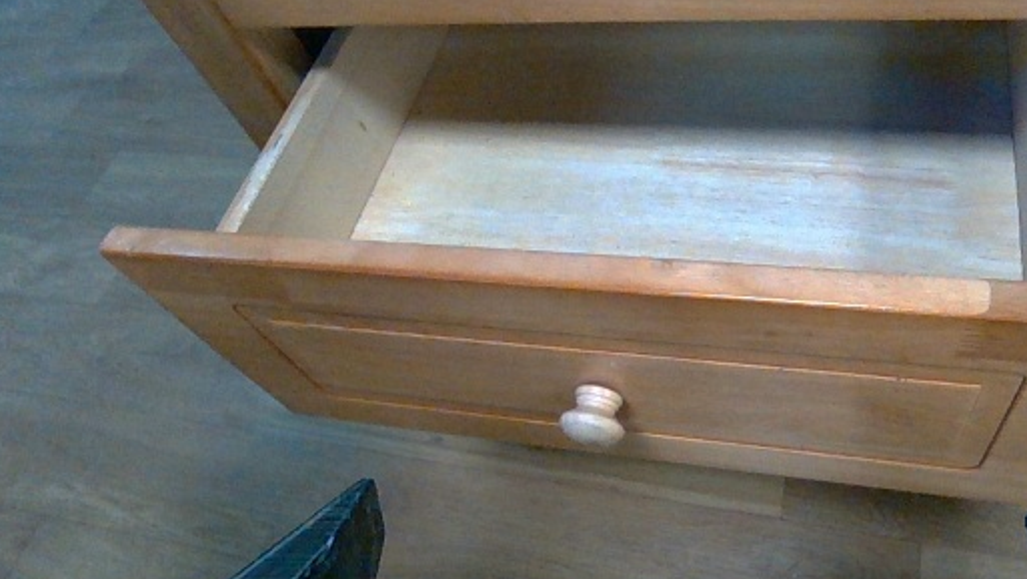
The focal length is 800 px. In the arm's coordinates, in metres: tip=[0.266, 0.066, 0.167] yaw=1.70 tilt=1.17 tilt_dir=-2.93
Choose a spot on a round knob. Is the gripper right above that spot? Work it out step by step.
Round knob: at (591, 413)
Where the gripper would land: below the picture
Gap right in the picture ≈ -0.052 m
Gap up in the picture ≈ 0.107 m
Picture right, in the arm's axes = (cos(yaw), sin(yaw)) = (cos(1.70), sin(1.70)) = (-0.129, 0.992)
Picture up, in the arm's axes = (-sin(yaw), cos(yaw)) = (-0.992, -0.129)
Move = gap right × picture right + gap up × picture up = -0.052 × (-0.129, 0.992) + 0.107 × (-0.992, -0.129) = (-0.099, -0.065) m
Target = tip + move = (0.266, 0.066) + (-0.099, -0.065) = (0.167, 0.001) m
Distance to move = √((-0.099)² + (-0.065)²) = 0.118 m
Lined up (within 0.02 m)? 0.118 ≥ 0.02, so no
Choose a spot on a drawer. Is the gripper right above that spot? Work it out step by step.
Drawer: at (647, 283)
Where the gripper would land: below the picture
Gap right in the picture ≈ -0.020 m
Gap up in the picture ≈ 0.112 m
Picture right, in the arm's axes = (cos(yaw), sin(yaw)) = (cos(1.70), sin(1.70)) = (-0.129, 0.992)
Picture up, in the arm's axes = (-sin(yaw), cos(yaw)) = (-0.992, -0.129)
Move = gap right × picture right + gap up × picture up = -0.020 × (-0.129, 0.992) + 0.112 × (-0.992, -0.129) = (-0.109, -0.034) m
Target = tip + move = (0.266, 0.066) + (-0.109, -0.034) = (0.157, 0.032) m
Distance to move = √((-0.109)² + (-0.034)²) = 0.114 m
Lined up (within 0.02 m)? 0.114 ≥ 0.02, so no
